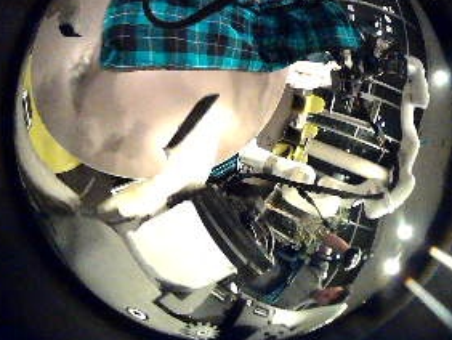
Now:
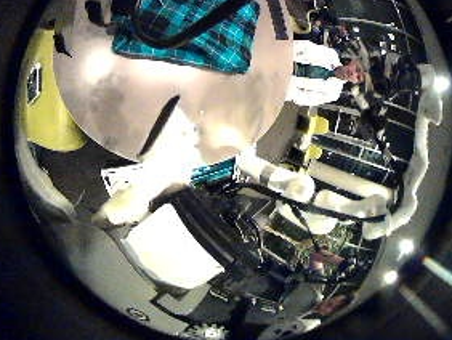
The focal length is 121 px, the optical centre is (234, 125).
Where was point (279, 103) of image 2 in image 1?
[280, 91]
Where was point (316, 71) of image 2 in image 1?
[316, 55]
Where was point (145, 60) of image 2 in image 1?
[140, 71]
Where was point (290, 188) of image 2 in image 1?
[294, 176]
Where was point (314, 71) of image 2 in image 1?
[314, 55]
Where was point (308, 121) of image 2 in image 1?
[303, 100]
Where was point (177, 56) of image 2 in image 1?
[177, 63]
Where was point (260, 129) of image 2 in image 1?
[262, 120]
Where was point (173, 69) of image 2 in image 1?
[171, 76]
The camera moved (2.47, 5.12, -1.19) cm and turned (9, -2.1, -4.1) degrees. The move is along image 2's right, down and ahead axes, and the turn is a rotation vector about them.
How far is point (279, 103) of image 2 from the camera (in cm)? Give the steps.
In image 1: (280, 91)
Lens distortion: small
With the camera's turn undone = (280, 91) rotated by (-9, 2.1, 4.1) degrees = (285, 114)
Shift in y = 114 - 103 = 11 px
Pixels from centre = 114 - 125 = -11 px
Depth = (focal length · move down - pixels from centre · move ahead) / shift = (121 · 5.12 - (-11) · (-1.19)) / 11 = (619.52 - 13.09) / 11 = 606.43 / 11 = 55.1 cm
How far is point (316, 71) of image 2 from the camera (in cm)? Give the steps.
In image 1: (316, 55)
Lens distortion: too large to triangulate
Depth by eye ≈ 77.6 cm
